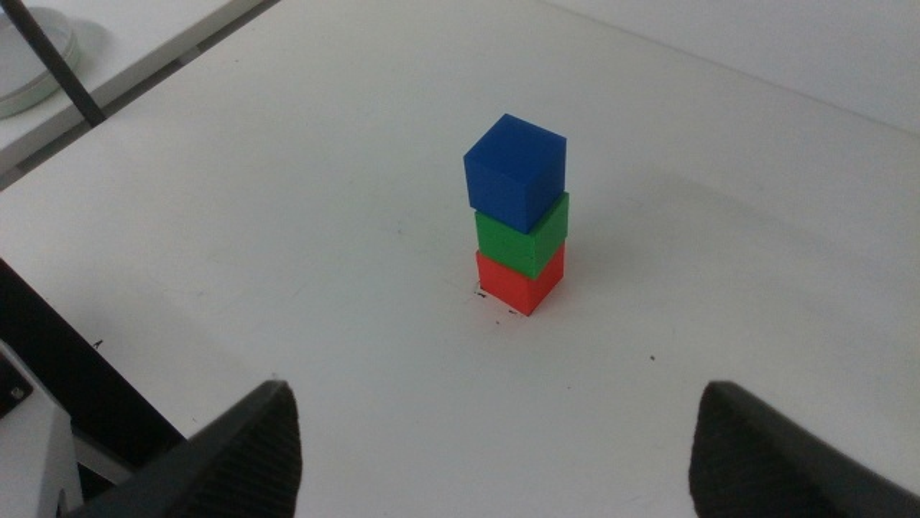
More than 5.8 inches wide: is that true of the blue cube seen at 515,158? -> No
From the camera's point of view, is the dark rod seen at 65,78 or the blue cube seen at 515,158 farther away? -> The dark rod
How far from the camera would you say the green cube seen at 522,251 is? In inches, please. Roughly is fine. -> 18 inches
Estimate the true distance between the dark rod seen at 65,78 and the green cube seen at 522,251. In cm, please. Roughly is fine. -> 52 centimetres
